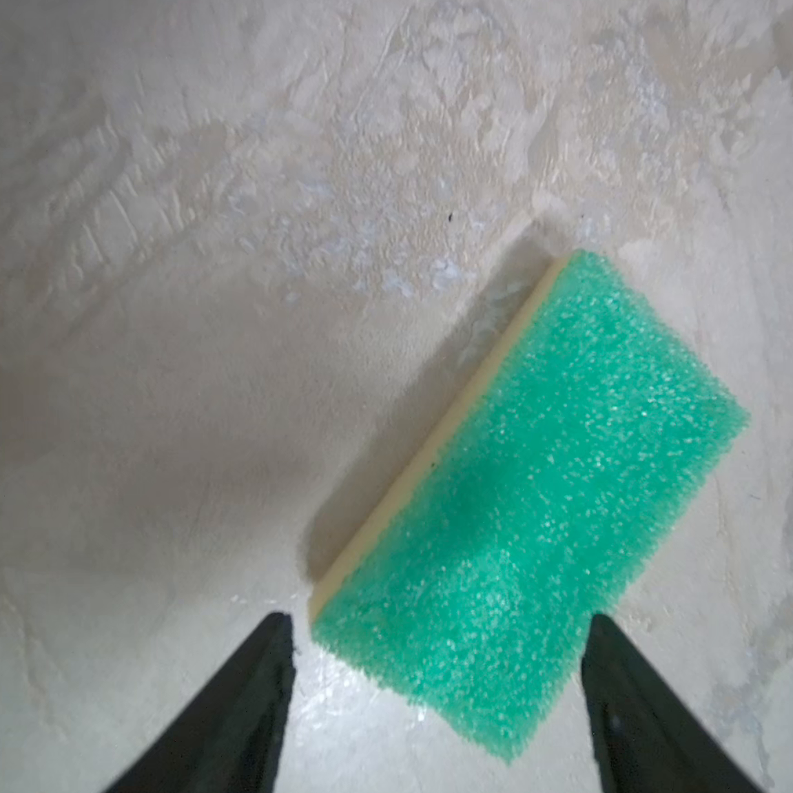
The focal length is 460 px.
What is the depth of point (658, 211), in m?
0.147
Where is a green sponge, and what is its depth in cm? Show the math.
Pixel: (550, 482)
Opposite edges: (402, 693), (658, 319)
Span in the image = √((658 − 402)² + (693 − 319)²) = 453 px
True span ≈ 11.6 cm
Distance from the camera = focal length × true span ÷ span in the image = 460 × 11.6 ÷ 453 = 11.8 cm
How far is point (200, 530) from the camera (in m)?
0.120
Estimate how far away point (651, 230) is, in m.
0.147
